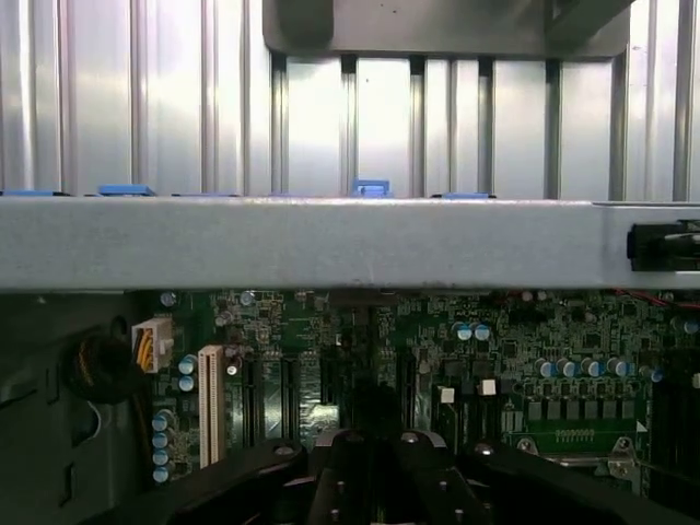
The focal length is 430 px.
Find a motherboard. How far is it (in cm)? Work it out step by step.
Position in the image: (548, 372)
Opposite edges: (152, 381), (651, 392)
Apparent span = sqrt((651 - 152)^2 + (392 - 381)^2) = 499 px
Physical span ≈ 27.2 cm
Depth = focal length * physical span / apparent span = 430 * 27.2 / 499 = 23.4 cm
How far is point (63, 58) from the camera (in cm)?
23.7
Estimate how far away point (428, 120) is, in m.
0.248
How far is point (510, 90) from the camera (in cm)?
24.9
